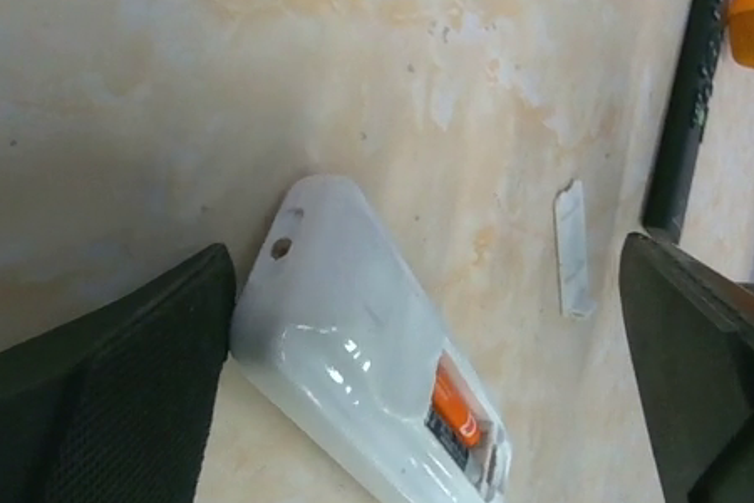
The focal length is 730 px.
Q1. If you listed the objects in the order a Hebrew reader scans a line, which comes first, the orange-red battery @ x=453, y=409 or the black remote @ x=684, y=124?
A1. The black remote.

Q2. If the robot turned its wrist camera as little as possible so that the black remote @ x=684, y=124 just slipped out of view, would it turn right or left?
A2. Left.

